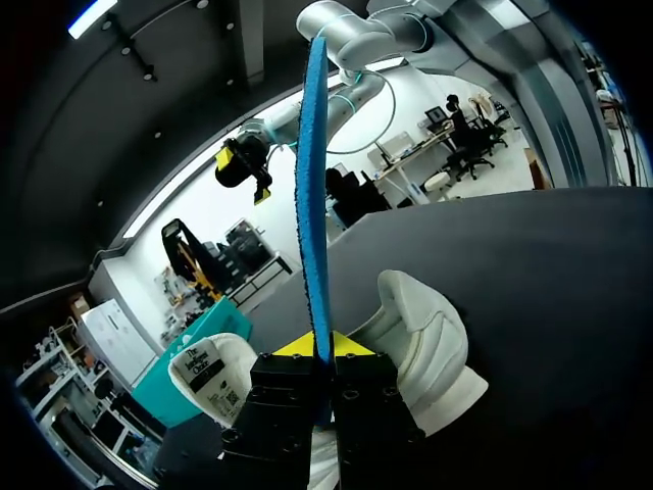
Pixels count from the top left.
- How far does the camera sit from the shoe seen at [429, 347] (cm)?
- 10.6 centimetres
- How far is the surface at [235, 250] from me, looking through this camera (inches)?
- 103.1 inches
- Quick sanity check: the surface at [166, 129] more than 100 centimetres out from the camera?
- yes
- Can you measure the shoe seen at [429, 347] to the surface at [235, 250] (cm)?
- 279.4 centimetres
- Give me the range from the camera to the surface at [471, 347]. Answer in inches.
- 6.0 inches
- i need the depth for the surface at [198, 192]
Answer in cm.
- 279.0 centimetres
